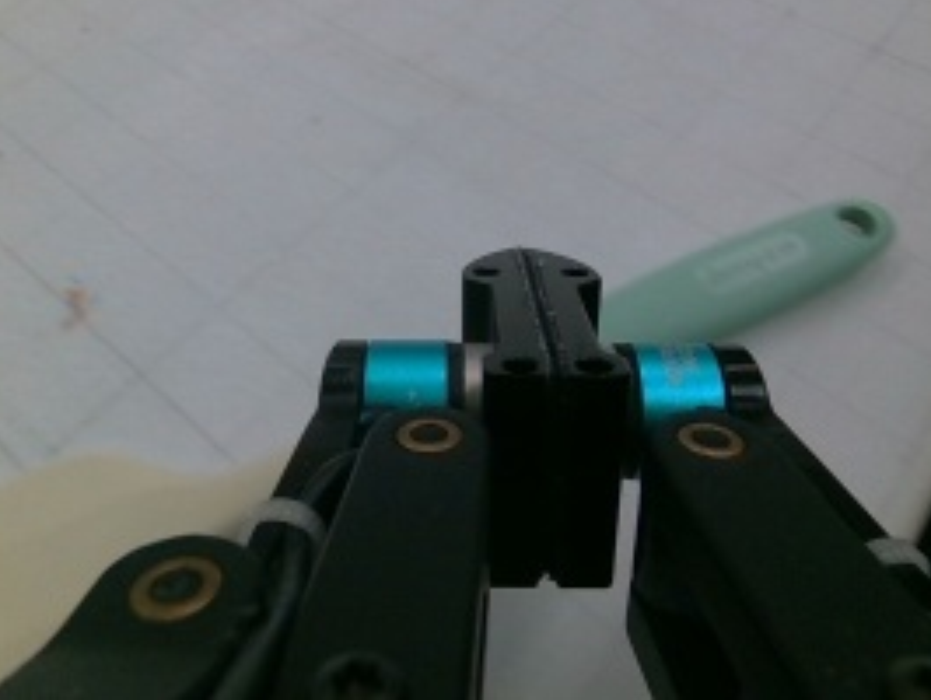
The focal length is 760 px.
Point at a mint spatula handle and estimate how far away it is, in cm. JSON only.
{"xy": [754, 274], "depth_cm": 14.8}
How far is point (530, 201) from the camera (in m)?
0.168
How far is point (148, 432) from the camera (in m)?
0.138
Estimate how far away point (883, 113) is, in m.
0.181
